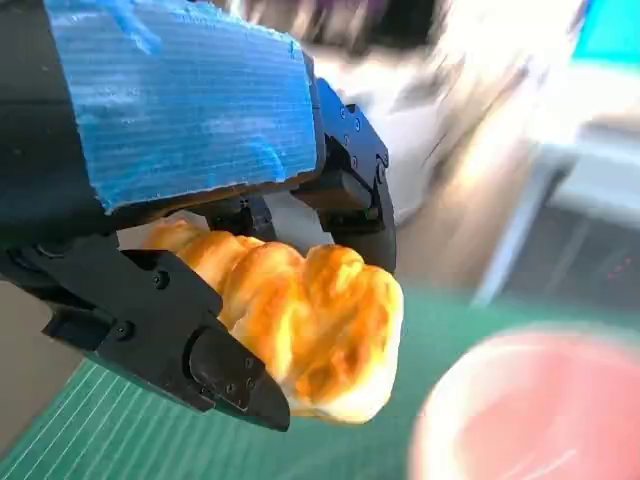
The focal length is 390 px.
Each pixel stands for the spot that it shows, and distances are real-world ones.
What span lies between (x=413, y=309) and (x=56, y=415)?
11.74 inches

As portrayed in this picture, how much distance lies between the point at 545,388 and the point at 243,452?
0.583ft

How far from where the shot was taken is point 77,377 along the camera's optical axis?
0.886 ft

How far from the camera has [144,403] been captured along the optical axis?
0.260 m

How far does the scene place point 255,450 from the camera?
0.243m

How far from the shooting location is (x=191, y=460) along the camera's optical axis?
0.232 metres

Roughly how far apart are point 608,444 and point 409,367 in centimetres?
14.2

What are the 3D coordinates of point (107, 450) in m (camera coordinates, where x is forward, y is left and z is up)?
(0.231, 0.126, -0.124)

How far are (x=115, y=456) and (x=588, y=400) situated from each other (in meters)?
0.265

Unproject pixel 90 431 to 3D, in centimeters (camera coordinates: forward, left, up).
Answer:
(24.0, 14.1, -11.7)

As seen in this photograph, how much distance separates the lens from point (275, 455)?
0.242 metres

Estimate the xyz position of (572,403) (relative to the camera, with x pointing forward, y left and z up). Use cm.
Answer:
(20.4, -13.3, -8.5)

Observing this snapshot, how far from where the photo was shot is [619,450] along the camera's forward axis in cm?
19.6

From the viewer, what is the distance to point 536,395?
0.203 meters

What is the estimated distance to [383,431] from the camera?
266mm

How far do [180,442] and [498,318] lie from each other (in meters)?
0.309

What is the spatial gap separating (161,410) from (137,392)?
2.4cm

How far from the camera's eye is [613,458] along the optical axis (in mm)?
196

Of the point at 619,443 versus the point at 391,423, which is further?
the point at 391,423
